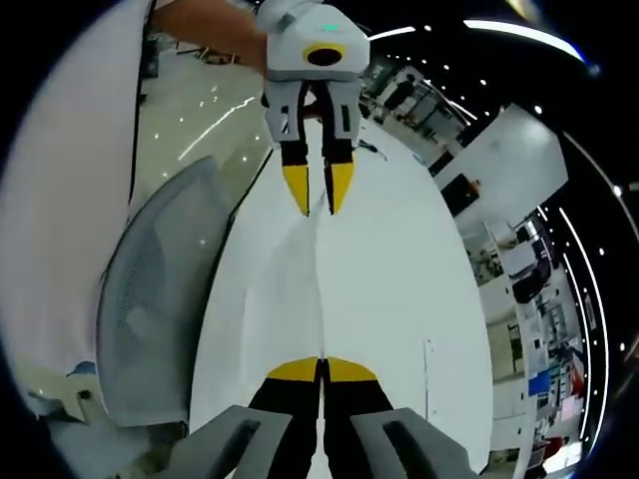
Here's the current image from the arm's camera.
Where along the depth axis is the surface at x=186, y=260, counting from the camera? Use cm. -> 31.7 centimeters
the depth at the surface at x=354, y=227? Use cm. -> 62.8 centimeters
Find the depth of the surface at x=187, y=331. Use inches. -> 11.4 inches
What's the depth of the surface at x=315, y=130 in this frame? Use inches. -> 34.2 inches
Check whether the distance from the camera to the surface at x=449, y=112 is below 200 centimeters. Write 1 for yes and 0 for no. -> 0
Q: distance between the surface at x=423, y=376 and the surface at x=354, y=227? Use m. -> 0.493 meters
